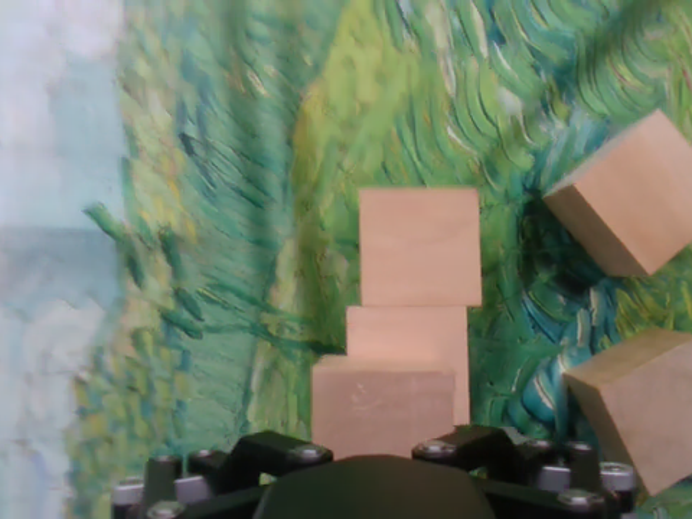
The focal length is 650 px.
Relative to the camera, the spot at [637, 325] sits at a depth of 15 inches.
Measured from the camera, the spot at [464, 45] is 15 inches away.
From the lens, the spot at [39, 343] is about 15 inches away.
